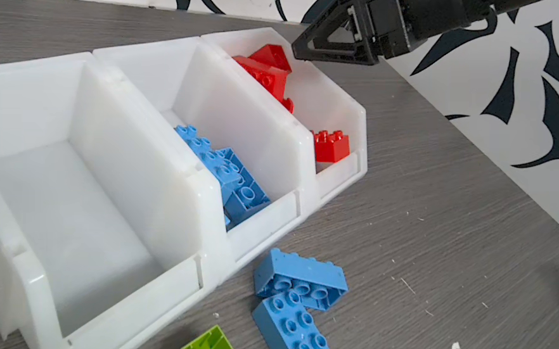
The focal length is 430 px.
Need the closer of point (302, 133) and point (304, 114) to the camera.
Point (302, 133).
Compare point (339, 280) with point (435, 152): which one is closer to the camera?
Point (339, 280).
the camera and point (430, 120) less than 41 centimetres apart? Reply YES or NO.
NO.
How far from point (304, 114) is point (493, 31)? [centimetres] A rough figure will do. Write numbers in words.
Forty-seven centimetres.
